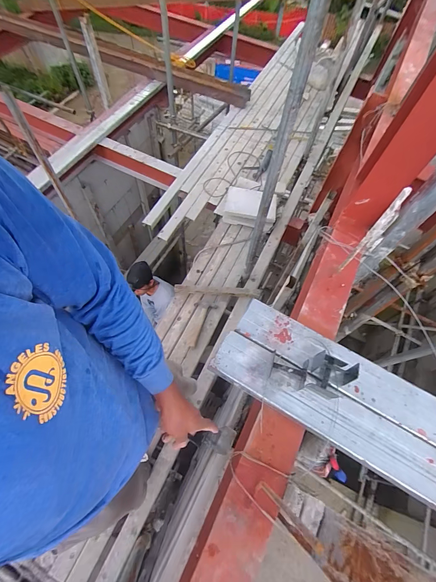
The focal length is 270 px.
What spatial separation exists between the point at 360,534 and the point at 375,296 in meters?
1.12

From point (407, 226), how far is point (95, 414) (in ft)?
2.79

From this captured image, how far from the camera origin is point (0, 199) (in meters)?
0.21

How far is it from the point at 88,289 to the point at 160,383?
0.756 feet

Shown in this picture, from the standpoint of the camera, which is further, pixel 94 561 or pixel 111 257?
pixel 94 561

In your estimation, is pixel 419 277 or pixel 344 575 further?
pixel 419 277

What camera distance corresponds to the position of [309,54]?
74.7cm

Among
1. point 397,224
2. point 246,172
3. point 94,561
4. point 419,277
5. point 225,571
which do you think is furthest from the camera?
point 246,172

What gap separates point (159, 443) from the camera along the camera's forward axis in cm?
128.6

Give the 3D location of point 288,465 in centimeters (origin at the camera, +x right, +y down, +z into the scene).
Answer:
(14.6, 36.3, 56.9)

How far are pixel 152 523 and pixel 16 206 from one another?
5.153 feet

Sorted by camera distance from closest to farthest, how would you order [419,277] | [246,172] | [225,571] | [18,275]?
[18,275]
[225,571]
[419,277]
[246,172]

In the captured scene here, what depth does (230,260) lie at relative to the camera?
1.90 meters

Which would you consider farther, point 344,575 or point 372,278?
point 372,278

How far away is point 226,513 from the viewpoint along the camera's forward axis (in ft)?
1.74

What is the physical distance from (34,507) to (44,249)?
263 millimetres

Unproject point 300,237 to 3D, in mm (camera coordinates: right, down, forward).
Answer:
(648, -422, 2145)

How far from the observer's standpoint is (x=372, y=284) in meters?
1.22

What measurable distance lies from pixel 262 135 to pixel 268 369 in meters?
2.50

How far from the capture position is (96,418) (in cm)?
36.4

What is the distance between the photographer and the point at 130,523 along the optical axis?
1.23m

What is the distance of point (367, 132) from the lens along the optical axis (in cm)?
132.9

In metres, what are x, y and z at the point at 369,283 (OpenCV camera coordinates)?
(0.677, -0.032, 1.223)
